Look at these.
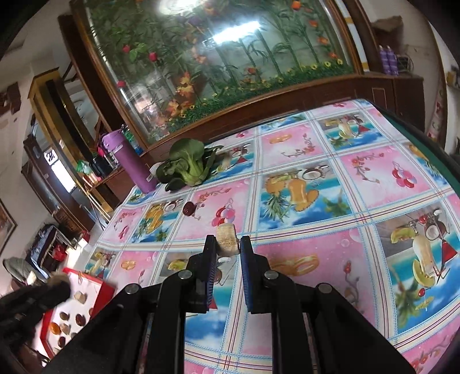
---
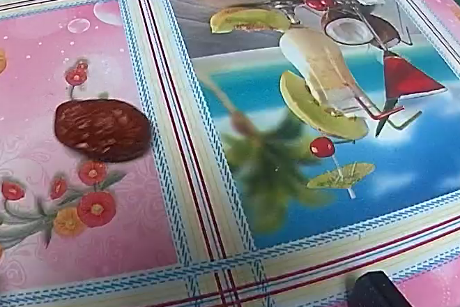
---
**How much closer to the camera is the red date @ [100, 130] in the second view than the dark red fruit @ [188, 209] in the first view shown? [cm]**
16.6 centimetres

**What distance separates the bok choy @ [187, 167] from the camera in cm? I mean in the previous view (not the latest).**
36.1 centimetres

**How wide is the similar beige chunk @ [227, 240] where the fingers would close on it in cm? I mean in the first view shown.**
1.3 centimetres

